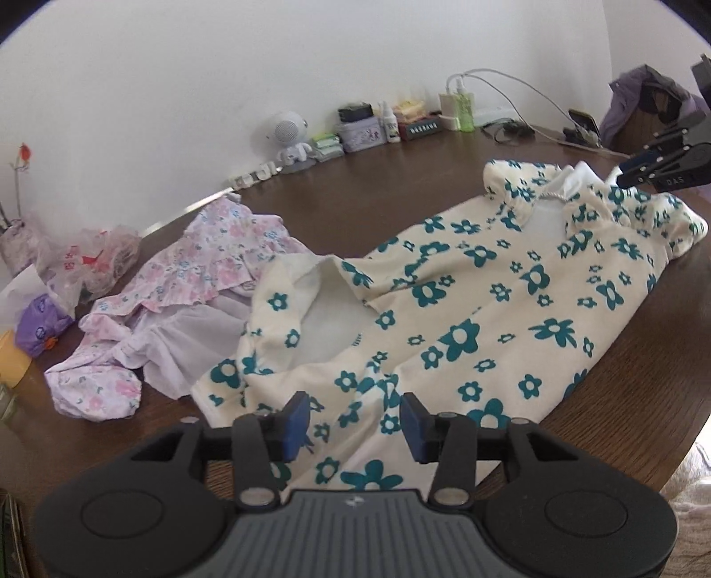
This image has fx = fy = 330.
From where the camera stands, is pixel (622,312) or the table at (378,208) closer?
Pixel (622,312).
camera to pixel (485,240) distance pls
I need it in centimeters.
Around 29.5 centimetres.
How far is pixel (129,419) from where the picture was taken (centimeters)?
Around 24.9 centimetres.
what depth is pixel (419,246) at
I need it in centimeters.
Around 31.7 centimetres.
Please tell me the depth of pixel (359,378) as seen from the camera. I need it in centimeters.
Around 21.5 centimetres.
